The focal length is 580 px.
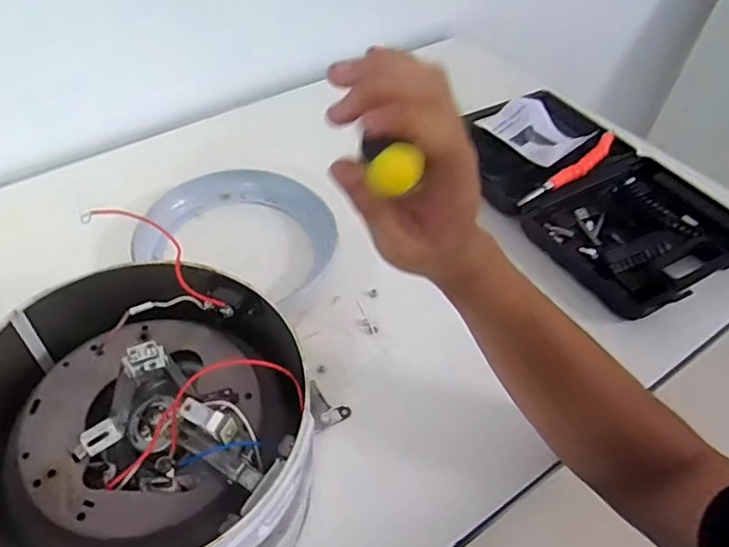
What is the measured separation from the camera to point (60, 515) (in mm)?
317

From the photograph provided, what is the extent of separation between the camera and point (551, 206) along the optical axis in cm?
65.5

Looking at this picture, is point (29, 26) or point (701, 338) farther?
point (29, 26)

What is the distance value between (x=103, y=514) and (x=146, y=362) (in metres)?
0.089

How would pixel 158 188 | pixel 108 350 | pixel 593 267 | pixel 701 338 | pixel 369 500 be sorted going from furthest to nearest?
pixel 701 338
pixel 158 188
pixel 593 267
pixel 369 500
pixel 108 350

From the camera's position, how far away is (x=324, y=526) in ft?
1.691

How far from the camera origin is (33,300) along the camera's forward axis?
0.382 m

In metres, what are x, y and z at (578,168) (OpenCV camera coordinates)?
(0.237, -0.116, 0.654)

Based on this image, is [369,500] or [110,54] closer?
[369,500]

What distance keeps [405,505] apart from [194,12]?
0.868m

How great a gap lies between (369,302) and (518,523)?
72.8cm

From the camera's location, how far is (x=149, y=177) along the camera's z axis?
0.691 m

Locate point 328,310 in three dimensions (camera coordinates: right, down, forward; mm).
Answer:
(-34, 35, 545)

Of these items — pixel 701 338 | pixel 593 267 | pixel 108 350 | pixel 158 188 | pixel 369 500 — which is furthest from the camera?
pixel 701 338

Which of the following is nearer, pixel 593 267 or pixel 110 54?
pixel 593 267

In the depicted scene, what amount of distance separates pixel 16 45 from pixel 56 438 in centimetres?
87.9

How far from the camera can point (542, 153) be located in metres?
0.691

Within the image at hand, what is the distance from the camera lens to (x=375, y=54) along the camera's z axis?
305 mm

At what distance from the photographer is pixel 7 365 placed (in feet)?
1.299

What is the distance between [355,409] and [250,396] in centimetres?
18.6

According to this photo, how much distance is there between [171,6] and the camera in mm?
962

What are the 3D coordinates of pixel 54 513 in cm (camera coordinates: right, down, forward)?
(-17.7, 13.7, 31.8)

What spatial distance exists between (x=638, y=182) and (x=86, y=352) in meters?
0.606
